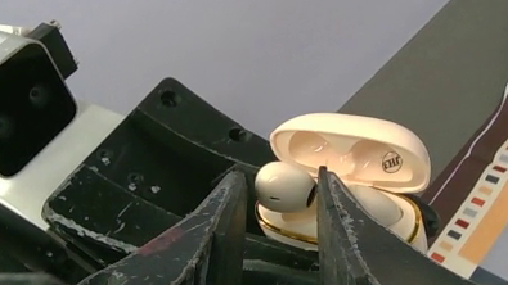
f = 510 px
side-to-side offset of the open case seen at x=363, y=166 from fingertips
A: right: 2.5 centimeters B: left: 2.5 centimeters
A: right: 2.5 centimeters
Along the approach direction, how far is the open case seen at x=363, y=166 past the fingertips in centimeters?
0.7 centimeters
